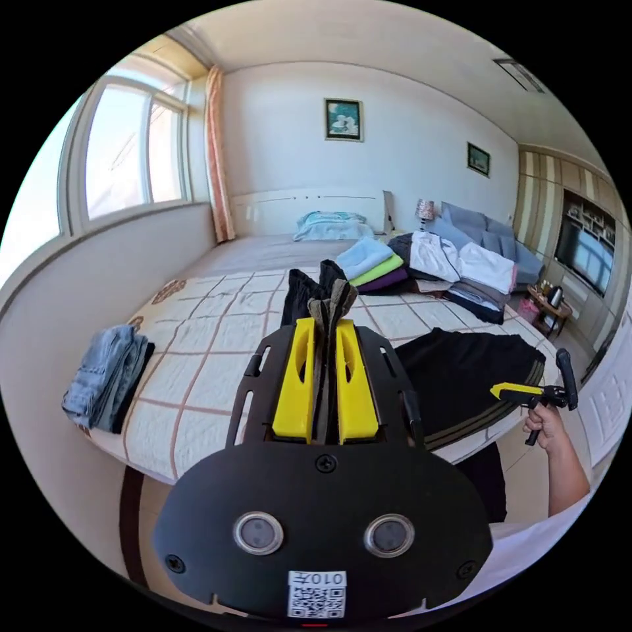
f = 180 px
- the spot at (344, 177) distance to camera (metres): 2.06
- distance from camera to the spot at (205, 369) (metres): 0.57
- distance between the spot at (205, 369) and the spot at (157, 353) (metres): 0.31
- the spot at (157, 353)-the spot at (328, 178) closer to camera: spot at (157, 353)
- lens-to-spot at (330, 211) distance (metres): 2.30
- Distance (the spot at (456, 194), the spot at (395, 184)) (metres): 1.21
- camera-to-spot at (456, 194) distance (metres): 2.10
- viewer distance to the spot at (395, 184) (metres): 2.12
